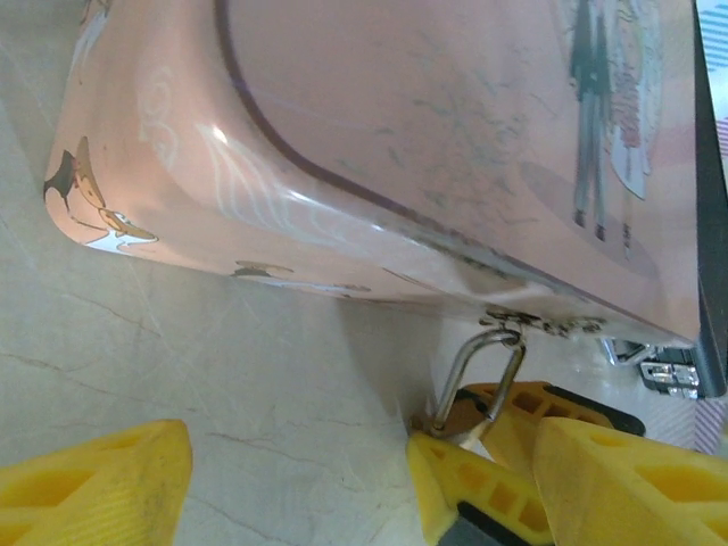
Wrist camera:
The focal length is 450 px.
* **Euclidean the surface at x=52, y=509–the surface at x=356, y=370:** 5 in.
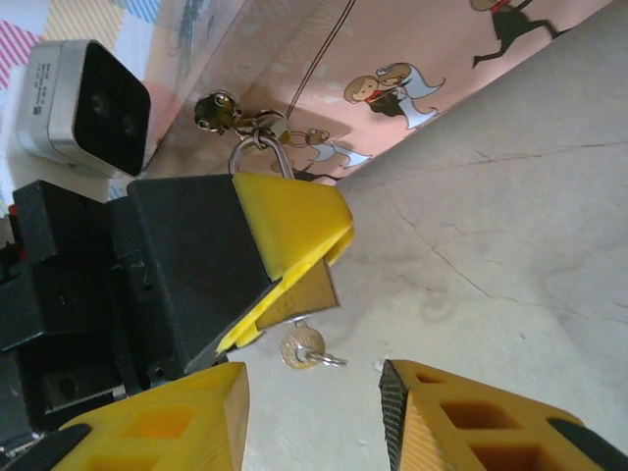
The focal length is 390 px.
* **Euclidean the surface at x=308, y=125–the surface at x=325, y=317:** 4 in.
